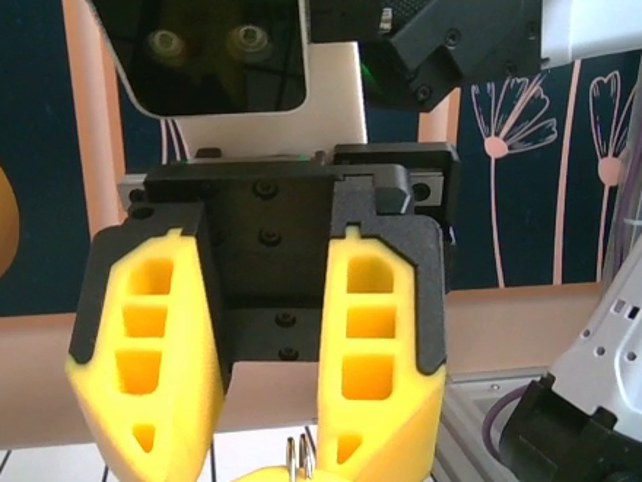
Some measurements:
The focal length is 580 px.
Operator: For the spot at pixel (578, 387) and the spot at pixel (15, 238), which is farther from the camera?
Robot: the spot at pixel (15, 238)
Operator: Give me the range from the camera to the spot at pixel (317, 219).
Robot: ~0.158m
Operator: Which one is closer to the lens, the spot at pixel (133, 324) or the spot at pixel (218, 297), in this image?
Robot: the spot at pixel (133, 324)
